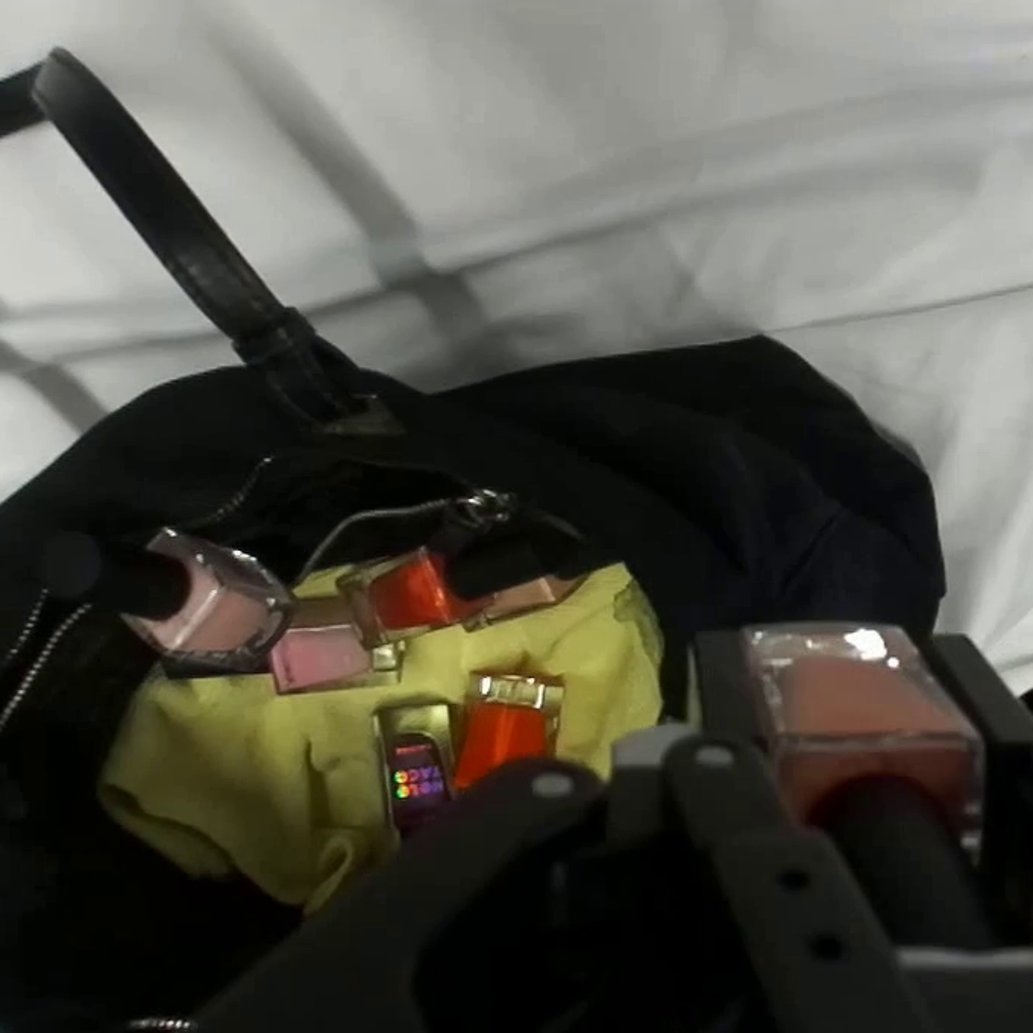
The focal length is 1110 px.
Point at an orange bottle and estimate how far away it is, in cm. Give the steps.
Pixel: (510, 733)
Edge pixels: (463, 730), (553, 742)
Span in the image = √((553 - 463)² + (742 - 730)²) = 91 px
Actual span ≈ 3.3 cm
Depth = focal length × actual span / span in the image = 1110 × 3.3 / 91 = 40.3 cm
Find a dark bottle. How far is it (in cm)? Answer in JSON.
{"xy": [419, 768], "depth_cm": 40.9}
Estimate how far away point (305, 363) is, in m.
0.252
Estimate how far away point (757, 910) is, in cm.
9.3
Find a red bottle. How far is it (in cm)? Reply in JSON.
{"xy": [414, 593], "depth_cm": 35.1}
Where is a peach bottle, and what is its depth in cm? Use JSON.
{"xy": [868, 728], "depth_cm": 14.2}
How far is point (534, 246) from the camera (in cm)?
37.1
